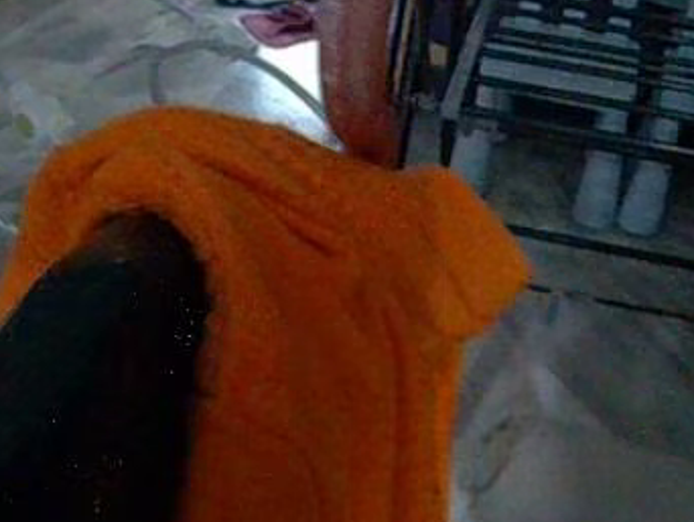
I wonder if the surface at column 496, row 399 is further away from the camera than the surface at column 276, row 295. Answer: Yes.
In this picture, how far from the camera is the surface at column 546, row 378? I need it in millimeters. Answer: 1070 mm.
Out of the surface at column 232, row 291 and the surface at column 514, row 281, which is closer in? Answer: The surface at column 232, row 291.
